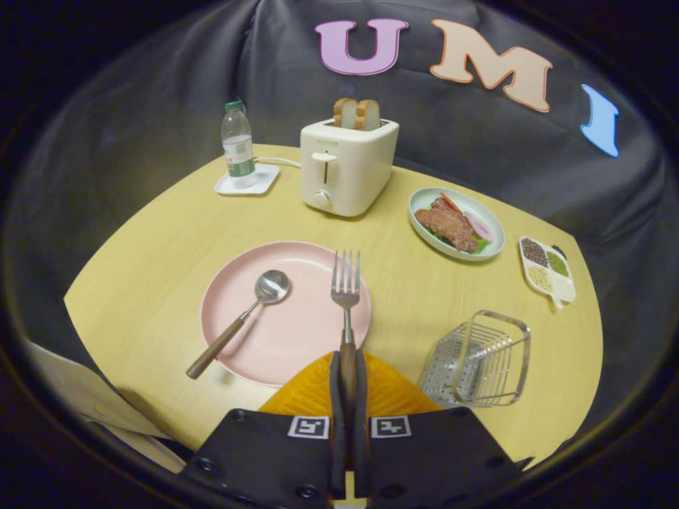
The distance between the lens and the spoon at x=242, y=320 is 9.6in.
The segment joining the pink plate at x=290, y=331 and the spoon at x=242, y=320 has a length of 2.4in.
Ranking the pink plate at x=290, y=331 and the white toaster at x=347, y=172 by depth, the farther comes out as the white toaster.
